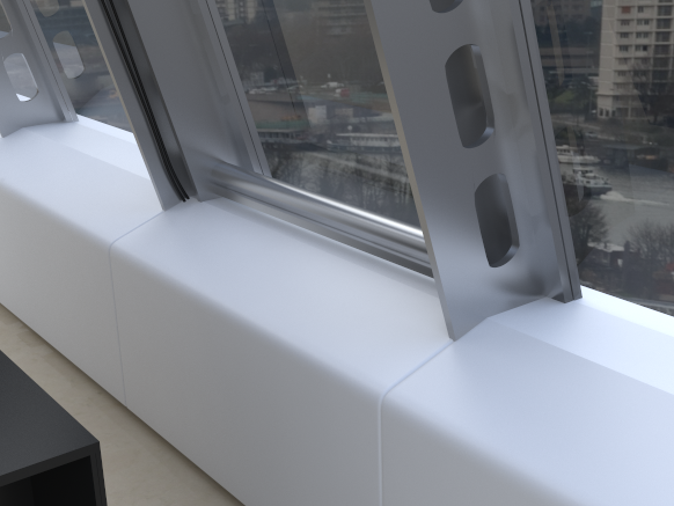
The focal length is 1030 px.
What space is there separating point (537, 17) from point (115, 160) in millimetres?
2204

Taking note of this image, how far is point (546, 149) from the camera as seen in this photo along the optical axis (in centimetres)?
222

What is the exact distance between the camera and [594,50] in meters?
1.97

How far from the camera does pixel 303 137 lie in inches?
118

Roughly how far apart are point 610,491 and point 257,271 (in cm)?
127

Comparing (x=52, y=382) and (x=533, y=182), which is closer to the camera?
(x=533, y=182)

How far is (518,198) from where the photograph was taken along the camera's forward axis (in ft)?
7.51

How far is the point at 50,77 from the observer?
4.48 m

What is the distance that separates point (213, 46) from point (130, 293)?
801 millimetres

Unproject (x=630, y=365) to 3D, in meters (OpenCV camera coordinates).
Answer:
(0.58, 0.22, 2.08)

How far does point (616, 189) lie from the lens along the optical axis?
2.11 meters

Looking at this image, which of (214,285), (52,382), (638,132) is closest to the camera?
(638,132)

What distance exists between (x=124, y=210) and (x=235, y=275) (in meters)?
0.77

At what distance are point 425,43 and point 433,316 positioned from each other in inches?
26.3

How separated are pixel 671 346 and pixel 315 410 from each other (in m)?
0.80

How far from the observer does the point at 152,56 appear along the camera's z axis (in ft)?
10.0

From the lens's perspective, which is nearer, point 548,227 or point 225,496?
point 548,227

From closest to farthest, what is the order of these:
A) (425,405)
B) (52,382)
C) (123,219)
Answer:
(425,405) < (123,219) < (52,382)

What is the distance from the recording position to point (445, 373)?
220 cm

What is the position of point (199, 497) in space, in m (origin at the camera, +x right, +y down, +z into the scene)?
(-0.40, 0.72, 2.98)

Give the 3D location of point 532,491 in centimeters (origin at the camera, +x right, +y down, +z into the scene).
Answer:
(35, 43, 187)

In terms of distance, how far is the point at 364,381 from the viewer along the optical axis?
225 centimetres

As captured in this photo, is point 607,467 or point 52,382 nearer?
point 607,467
